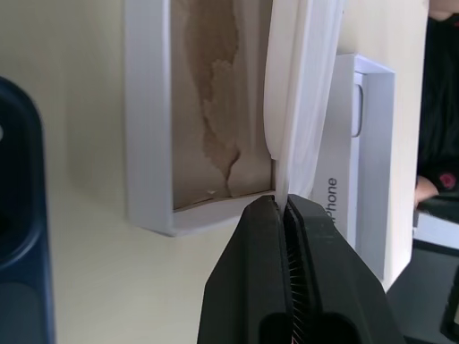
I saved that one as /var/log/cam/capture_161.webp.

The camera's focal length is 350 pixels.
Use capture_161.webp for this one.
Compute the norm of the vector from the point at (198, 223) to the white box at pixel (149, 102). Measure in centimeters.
My estimate is 4.7 cm.
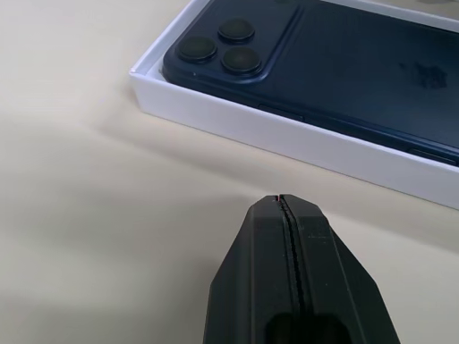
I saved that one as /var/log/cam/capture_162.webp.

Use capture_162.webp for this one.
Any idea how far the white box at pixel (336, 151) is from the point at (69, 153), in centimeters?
About 9.3 cm.
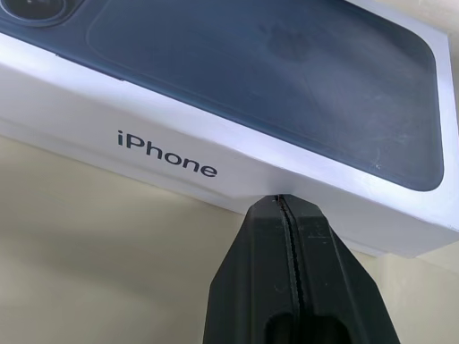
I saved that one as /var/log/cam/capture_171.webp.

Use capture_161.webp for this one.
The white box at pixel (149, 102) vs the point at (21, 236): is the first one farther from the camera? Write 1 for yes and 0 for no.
1
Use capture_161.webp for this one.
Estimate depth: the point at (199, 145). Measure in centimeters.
Depth: 13.9 cm.
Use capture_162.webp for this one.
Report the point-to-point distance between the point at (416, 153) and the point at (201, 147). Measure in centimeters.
Approximately 7.1 cm.
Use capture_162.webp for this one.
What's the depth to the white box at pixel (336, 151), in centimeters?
The camera is 11.3 cm from the white box at pixel (336, 151).
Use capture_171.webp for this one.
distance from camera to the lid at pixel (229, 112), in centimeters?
8.8 cm or so.
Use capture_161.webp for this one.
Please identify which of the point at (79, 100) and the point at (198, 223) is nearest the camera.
Going with the point at (79, 100).
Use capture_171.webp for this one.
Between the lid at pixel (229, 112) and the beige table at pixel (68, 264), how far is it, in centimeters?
roughly 6.6 cm
